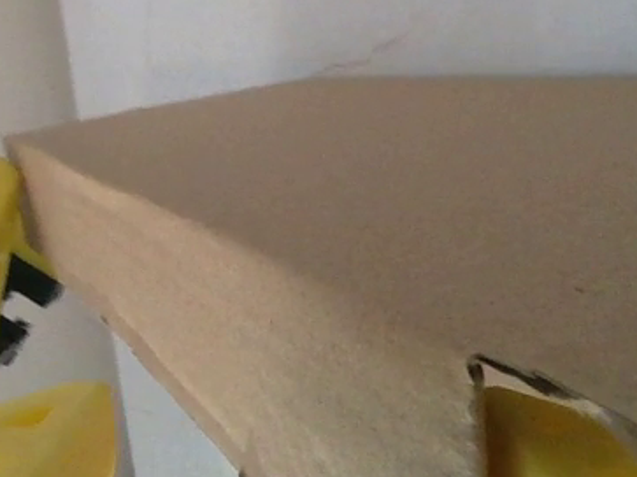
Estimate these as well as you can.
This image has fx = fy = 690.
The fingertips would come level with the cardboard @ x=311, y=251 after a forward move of 2.9 cm.
